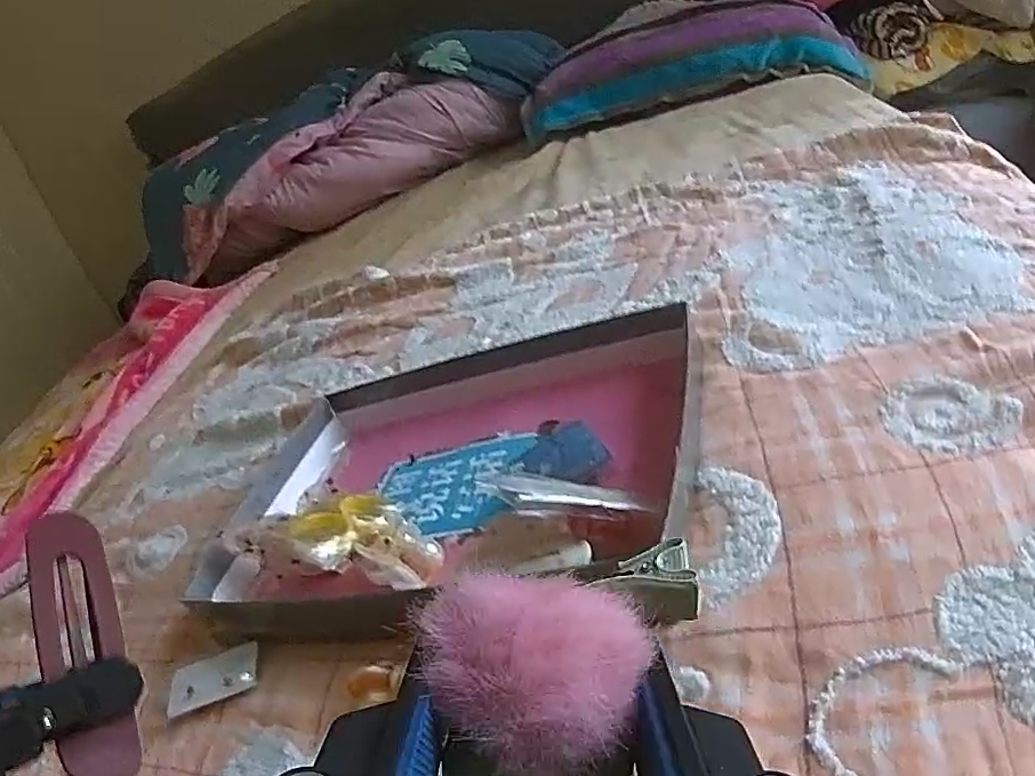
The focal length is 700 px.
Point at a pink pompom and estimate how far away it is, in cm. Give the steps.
Position in the image: (532, 669)
Endpoints: (424, 670), (638, 682)
Apparent size = √((638 − 424)² + (682 − 670)²) = 214 px
True size ≈ 3.4 cm
Distance from the camera = focal length × true size / apparent size = 700 × 3.4 / 214 = 11.1 cm
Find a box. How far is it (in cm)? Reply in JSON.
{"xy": [628, 374], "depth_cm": 45.9}
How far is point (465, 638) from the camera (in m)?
0.109
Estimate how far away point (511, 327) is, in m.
0.605
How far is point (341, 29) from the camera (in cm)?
179.2
